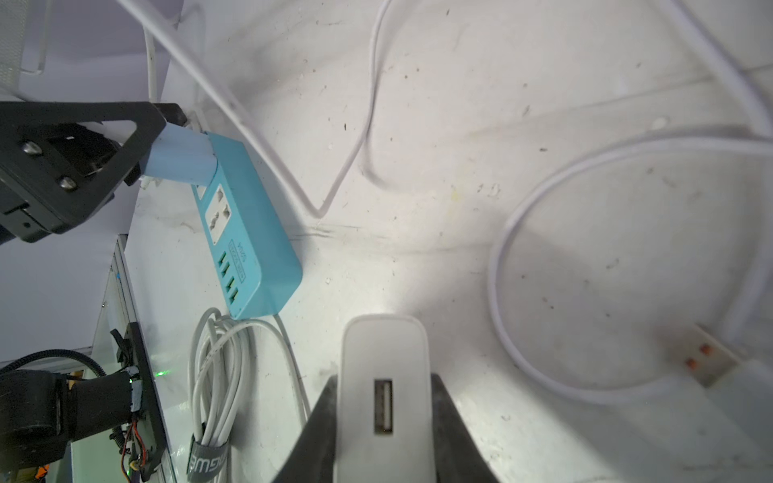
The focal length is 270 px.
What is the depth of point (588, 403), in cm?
9.7
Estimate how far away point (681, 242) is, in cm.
8.6
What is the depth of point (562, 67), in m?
0.108
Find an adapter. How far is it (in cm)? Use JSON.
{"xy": [253, 255], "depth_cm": 17.9}
